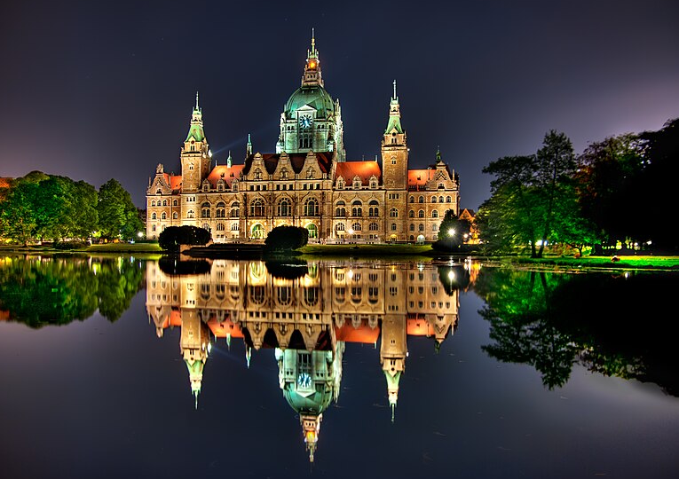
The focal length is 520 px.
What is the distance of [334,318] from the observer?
14.3 metres

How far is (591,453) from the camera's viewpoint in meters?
5.61

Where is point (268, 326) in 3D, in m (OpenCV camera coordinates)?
(-1.78, 2.19, 12.84)

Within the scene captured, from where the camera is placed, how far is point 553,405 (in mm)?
7150

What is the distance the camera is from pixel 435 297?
65.1 ft

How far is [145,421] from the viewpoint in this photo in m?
6.46

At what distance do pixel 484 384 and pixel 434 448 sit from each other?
2834 mm

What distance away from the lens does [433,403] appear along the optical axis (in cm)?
733

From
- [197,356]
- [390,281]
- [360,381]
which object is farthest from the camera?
[390,281]

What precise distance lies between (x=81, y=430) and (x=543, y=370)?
23.8 feet

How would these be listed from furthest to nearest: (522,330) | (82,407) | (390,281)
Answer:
(390,281), (522,330), (82,407)

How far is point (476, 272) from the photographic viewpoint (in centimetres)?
3402

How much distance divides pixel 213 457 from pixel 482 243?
213 ft

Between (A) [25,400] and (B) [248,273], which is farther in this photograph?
(B) [248,273]

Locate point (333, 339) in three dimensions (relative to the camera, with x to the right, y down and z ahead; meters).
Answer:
(-0.14, 2.22, 11.40)

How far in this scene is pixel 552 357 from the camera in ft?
32.4

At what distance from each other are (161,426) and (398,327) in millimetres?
7860

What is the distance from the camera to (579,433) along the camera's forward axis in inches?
244

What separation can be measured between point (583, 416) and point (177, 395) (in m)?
5.61

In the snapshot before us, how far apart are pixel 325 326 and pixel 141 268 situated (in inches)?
1081

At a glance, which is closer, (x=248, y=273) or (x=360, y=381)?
(x=360, y=381)

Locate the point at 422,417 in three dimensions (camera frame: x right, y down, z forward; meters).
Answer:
(1.10, 2.34, 6.77)
